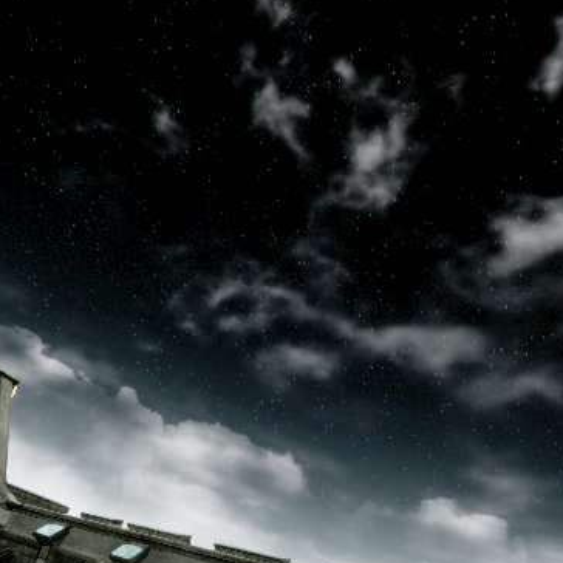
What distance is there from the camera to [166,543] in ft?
39.3

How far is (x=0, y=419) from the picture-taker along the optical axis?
468 inches

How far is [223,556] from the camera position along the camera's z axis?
37.0 ft

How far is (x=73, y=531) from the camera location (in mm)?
13400

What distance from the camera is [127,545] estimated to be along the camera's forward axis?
40.0 ft
